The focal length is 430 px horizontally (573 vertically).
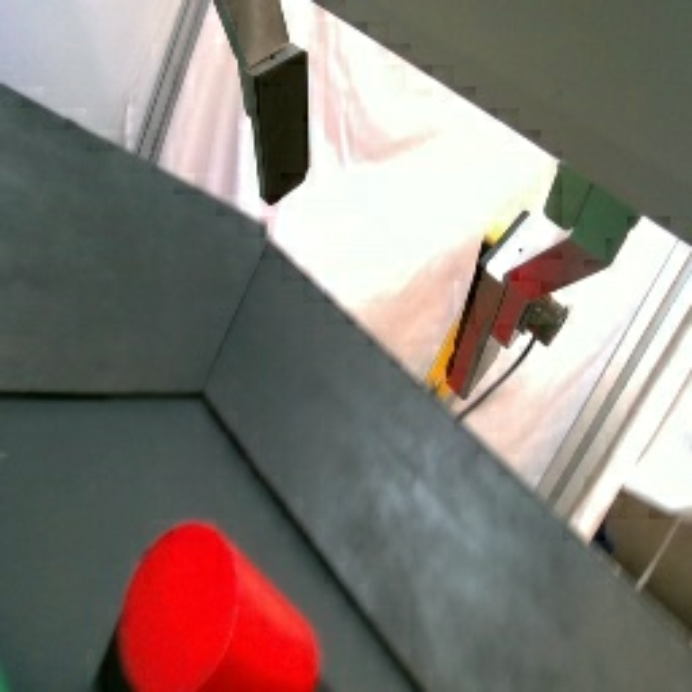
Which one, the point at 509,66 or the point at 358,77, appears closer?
the point at 509,66

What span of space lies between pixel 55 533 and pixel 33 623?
5.6 centimetres

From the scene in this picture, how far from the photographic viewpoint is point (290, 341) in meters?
0.564

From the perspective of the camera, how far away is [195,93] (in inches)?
36.09

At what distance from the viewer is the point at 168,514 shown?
0.366 m

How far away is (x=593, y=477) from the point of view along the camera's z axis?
48.6 centimetres

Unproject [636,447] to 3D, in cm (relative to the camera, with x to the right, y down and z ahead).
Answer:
(33.2, 8.2, 46.5)

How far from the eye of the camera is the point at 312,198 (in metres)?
0.774

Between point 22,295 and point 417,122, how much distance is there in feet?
1.856

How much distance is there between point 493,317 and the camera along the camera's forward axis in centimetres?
10.9

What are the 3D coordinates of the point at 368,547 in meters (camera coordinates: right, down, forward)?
(0.032, 0.152, 0.433)

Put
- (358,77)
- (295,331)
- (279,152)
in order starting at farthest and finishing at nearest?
(358,77), (295,331), (279,152)

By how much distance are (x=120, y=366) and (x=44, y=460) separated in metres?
0.118

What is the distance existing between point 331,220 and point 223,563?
623 millimetres

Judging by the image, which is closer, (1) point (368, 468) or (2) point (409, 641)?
(2) point (409, 641)

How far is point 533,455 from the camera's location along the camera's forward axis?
553 millimetres

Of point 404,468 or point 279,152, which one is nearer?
point 279,152

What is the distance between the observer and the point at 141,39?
3.043 ft

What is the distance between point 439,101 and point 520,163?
0.156 metres

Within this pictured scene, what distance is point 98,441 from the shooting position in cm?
37.9

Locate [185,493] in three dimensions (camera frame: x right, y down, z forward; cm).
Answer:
(-14.4, 10.2, 39.7)

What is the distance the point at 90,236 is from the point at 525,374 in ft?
1.749

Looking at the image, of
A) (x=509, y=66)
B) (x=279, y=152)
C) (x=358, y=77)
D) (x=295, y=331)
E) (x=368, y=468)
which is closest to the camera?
(x=509, y=66)
